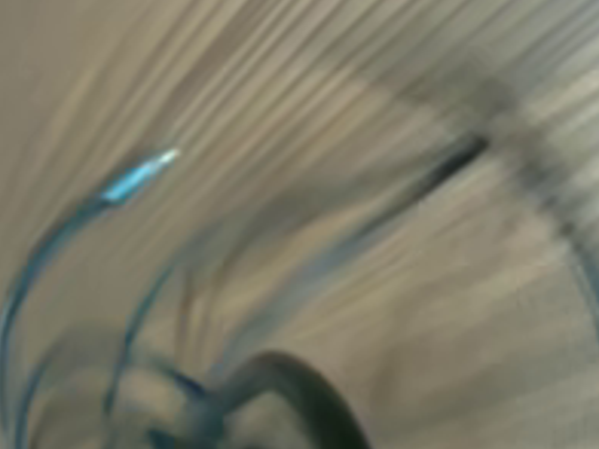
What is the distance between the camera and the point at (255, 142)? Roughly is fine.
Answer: 38 centimeters.
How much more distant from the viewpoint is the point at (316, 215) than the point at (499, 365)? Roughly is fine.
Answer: 5 centimeters.
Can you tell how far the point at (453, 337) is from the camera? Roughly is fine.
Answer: 32 centimeters.
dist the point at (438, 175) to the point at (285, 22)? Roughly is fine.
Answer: 9 centimeters.
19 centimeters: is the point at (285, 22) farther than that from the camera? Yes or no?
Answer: Yes.
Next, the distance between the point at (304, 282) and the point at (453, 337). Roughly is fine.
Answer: 7 centimeters.
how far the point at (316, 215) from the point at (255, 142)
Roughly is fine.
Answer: 4 centimeters.
